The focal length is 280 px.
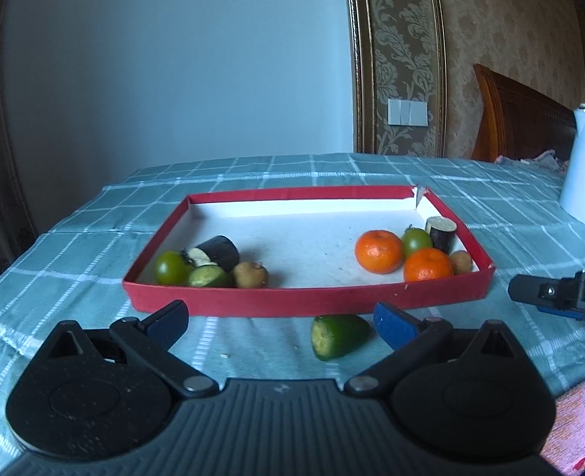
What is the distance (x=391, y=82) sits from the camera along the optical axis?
77.3 cm

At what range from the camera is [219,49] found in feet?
2.233

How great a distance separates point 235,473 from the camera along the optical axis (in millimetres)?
35

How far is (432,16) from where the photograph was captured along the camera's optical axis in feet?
2.238

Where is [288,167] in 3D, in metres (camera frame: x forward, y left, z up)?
(0.567, 0.007, 0.144)

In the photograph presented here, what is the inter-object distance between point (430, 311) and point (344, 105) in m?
0.792

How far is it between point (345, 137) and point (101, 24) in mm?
906

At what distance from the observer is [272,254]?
281 mm

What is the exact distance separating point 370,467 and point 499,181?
655 mm

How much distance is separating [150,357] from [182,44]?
2.904 ft

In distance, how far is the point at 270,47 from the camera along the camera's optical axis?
71.1cm

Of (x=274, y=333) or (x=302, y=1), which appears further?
(x=302, y=1)

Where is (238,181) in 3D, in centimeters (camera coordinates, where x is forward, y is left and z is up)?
(49.9, 9.9, 10.2)

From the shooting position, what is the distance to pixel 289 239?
303 millimetres

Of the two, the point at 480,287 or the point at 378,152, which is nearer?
the point at 480,287

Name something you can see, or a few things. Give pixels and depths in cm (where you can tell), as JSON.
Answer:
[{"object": "green tomato", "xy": [173, 267], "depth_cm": 22.1}, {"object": "small brown fruit", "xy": [462, 262], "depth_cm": 22.0}, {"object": "wooden chair", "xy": [517, 115]}, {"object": "eggplant stub", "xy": [441, 234], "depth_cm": 24.7}, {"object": "pink cloth", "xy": [570, 429]}, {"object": "green fruit", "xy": [416, 240], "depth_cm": 24.3}]

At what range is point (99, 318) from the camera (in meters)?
0.201

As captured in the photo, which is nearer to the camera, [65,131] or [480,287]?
[480,287]
